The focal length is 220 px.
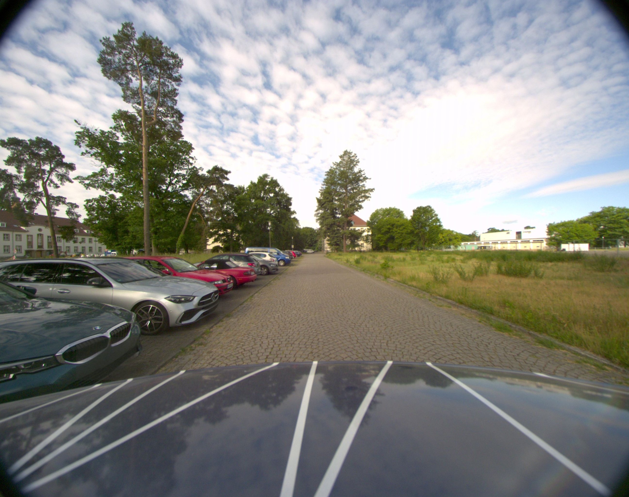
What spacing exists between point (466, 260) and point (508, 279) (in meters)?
14.0

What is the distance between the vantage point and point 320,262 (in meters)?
26.2

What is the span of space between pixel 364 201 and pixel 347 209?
5806mm

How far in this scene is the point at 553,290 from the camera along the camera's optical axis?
7.46m

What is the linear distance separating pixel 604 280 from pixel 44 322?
15908 millimetres

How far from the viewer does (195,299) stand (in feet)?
15.3

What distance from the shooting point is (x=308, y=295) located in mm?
8020

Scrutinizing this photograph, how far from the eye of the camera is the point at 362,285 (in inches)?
383

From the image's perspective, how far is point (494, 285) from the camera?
343 inches

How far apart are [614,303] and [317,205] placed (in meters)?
66.9

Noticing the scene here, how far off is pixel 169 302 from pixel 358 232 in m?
58.0

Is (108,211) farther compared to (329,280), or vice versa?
(108,211)

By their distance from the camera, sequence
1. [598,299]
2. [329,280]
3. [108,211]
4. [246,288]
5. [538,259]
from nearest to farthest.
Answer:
[598,299], [246,288], [329,280], [538,259], [108,211]

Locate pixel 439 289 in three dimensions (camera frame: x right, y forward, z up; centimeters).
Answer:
(442, 788, -138)

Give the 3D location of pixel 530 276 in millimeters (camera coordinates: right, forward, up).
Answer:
(10402, 10699, -1209)

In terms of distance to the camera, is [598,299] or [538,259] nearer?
[598,299]

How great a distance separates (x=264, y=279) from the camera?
1301cm

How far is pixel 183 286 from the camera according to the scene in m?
5.27

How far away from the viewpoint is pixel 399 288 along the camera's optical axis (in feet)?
30.5

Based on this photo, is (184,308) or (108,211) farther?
(108,211)

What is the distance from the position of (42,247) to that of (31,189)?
63.4 m

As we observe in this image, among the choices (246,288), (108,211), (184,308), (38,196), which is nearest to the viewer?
(184,308)

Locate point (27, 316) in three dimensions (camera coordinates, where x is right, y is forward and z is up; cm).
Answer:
(-359, 275, -81)
